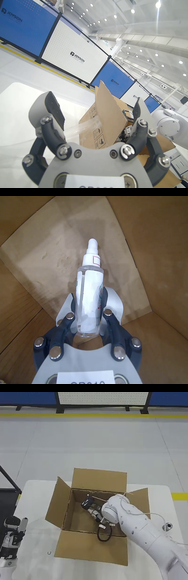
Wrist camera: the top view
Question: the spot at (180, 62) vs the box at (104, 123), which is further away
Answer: the spot at (180, 62)

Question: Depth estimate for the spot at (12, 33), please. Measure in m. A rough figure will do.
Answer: approximately 1.61 m

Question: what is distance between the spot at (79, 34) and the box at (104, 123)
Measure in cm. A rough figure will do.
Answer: approximately 222 cm

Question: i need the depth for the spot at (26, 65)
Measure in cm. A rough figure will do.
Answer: approximately 163 cm

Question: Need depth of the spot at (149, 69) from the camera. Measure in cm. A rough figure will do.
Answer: approximately 873 cm

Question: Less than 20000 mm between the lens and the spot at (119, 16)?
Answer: yep

